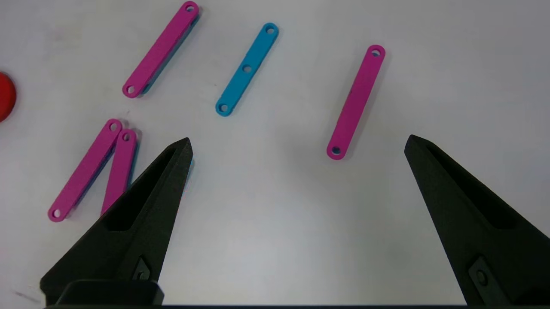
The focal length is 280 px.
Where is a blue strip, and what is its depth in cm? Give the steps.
Pixel: (264, 41)
Edges: (220, 114), (274, 24)
Size in the image = sqrt((274 - 220)^2 + (114 - 24)^2) = 105 px
Actual size: about 11.8 cm
Depth = focal length * actual size / size in the image = 280 * 11.8 / 105 = 31.5 cm
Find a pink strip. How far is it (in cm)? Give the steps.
Pixel: (363, 83)
Edges: (333, 159), (378, 45)
Size in the image = sqrt((378 - 333)^2 + (159 - 45)^2) = 123 px
Actual size: about 13.1 cm
Depth = focal length * actual size / size in the image = 280 * 13.1 / 123 = 29.8 cm
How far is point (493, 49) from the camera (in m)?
0.296
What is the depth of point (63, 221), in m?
0.311
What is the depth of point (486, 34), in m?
0.298
